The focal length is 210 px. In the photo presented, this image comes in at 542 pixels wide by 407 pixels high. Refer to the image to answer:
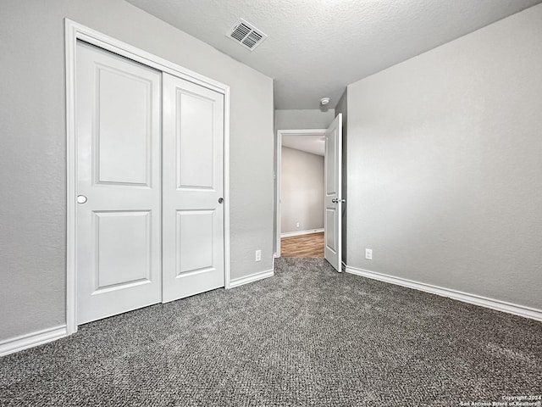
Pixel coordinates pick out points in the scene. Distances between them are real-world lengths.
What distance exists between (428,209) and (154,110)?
8.73 feet

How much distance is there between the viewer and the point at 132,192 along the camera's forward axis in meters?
1.65

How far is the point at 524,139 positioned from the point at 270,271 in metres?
2.52

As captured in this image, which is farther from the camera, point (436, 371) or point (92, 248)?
point (92, 248)

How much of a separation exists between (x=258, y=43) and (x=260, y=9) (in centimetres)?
36

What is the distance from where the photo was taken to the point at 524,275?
1.64 meters

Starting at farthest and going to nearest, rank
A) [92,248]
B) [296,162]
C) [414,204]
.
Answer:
[296,162] > [414,204] > [92,248]

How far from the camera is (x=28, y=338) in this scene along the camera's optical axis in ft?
4.07

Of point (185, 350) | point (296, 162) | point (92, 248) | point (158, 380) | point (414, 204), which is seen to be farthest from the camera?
point (296, 162)

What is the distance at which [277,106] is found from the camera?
3410 mm

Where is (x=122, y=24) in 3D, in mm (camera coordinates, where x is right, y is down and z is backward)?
(-1097, -1321, -1568)

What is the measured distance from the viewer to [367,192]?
2557mm

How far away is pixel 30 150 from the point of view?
1.25 metres

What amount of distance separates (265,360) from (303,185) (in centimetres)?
559

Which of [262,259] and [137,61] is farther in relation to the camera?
[262,259]

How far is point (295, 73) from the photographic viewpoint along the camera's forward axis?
98.1 inches

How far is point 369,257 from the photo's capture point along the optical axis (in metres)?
2.51

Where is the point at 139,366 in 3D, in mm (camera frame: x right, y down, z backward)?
(-672, 832, -1085)

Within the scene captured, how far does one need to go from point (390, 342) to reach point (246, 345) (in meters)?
0.86

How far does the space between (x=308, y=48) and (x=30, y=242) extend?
2624 millimetres

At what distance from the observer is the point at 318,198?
6828 millimetres

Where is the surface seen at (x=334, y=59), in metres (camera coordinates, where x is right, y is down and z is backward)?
(0.67, -1.52, -2.24)
